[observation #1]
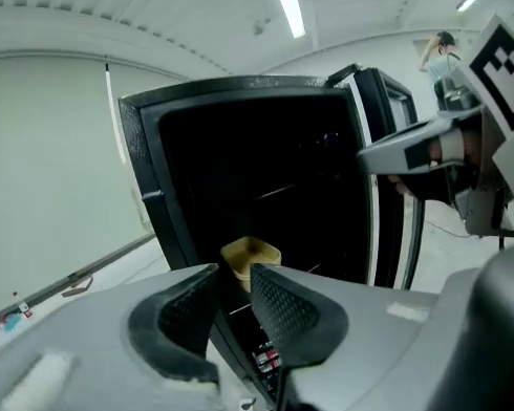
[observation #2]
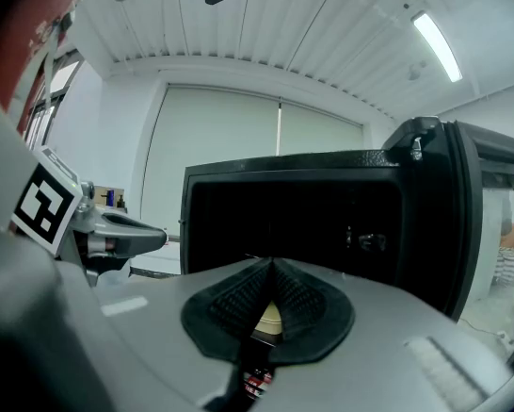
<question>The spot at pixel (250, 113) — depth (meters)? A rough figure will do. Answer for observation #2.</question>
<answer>1.7 m</answer>
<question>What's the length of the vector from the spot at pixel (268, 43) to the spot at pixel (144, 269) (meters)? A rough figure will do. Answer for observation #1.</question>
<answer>3.7 m</answer>
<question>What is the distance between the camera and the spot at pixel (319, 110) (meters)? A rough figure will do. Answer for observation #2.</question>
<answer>1.9 m</answer>
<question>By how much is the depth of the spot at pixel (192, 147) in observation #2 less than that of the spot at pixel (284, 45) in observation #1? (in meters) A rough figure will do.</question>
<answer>0.5 m</answer>
